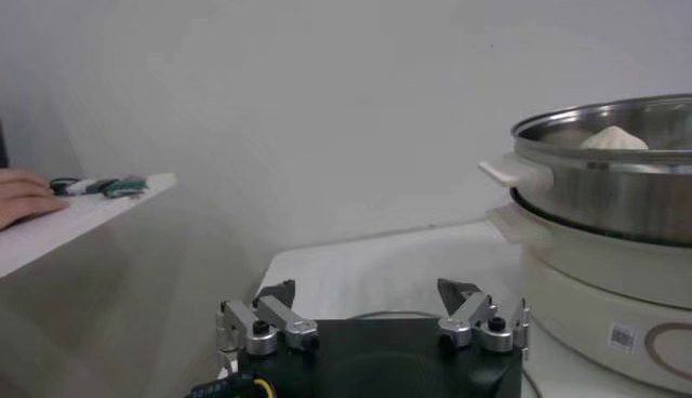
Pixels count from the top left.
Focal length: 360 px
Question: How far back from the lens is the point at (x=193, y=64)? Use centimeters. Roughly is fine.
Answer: 62

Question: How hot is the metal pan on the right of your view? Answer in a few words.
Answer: Can't tell from a photo.

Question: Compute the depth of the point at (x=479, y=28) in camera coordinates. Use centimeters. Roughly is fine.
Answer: 60

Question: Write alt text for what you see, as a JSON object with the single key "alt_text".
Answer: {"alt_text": "A robot gripper with two open jaws in front of a white table, with a pot topped by a metal steamer on the right and a person's hand on a white surface at the left."}

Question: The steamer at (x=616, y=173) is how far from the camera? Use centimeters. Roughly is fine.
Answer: 27

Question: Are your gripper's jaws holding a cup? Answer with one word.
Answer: No

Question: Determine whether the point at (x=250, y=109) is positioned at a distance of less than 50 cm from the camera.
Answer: No

